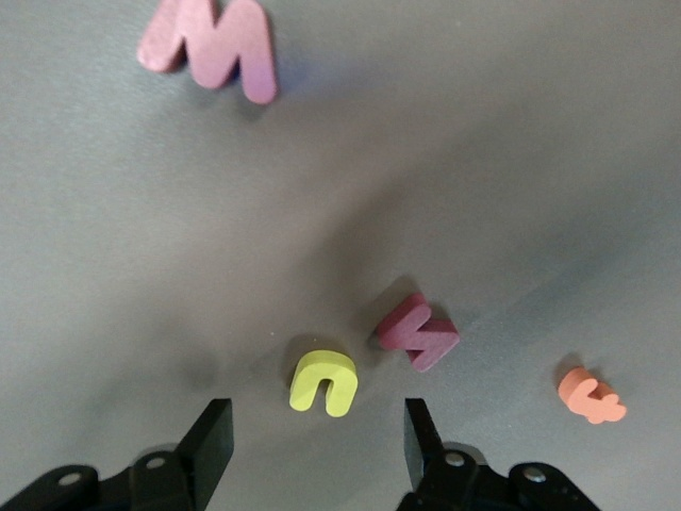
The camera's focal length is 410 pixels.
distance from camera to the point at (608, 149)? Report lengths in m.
That's 0.134 m.
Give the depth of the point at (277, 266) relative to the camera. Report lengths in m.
Roughly 0.140 m.
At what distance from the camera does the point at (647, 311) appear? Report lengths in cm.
That's 16.1 cm.
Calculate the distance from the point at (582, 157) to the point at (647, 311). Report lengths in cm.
7.3 cm
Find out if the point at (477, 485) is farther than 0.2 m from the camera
no
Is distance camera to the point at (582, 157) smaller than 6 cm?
no
